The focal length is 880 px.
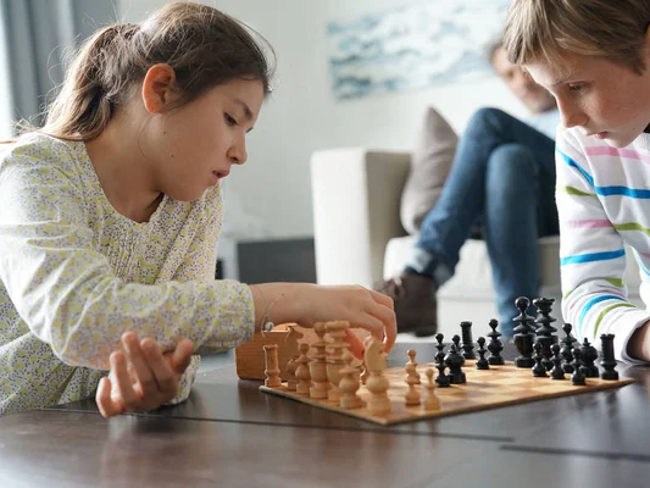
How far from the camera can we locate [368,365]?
946 millimetres

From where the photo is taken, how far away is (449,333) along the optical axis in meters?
3.50

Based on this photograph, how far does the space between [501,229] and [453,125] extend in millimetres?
1940

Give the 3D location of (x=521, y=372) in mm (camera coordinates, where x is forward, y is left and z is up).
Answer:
(1158, -260, -170)

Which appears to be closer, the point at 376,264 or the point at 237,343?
the point at 237,343

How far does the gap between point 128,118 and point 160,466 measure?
0.69 meters

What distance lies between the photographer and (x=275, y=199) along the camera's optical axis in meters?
5.77

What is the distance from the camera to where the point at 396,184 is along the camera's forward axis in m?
3.78

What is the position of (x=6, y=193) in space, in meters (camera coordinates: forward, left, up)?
(1.14, 0.41, 0.07)

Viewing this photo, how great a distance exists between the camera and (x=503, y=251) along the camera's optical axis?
9.82 feet

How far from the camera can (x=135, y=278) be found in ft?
4.38

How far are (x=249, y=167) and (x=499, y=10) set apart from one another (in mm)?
1992

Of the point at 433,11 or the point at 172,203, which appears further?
the point at 433,11

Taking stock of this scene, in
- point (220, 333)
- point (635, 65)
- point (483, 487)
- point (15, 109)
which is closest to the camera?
point (483, 487)

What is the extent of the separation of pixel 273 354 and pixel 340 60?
4361 mm

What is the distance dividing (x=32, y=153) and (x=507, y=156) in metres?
2.13

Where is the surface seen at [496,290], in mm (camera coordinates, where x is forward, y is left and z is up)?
(2973, -584, -159)

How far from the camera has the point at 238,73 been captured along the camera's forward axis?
132 cm

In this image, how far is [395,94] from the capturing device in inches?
202

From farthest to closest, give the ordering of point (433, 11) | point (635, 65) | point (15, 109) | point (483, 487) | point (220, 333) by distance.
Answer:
point (433, 11) → point (15, 109) → point (635, 65) → point (220, 333) → point (483, 487)

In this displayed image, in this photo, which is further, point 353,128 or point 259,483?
point 353,128

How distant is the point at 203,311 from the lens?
40.4 inches

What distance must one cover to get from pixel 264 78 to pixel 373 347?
568 millimetres
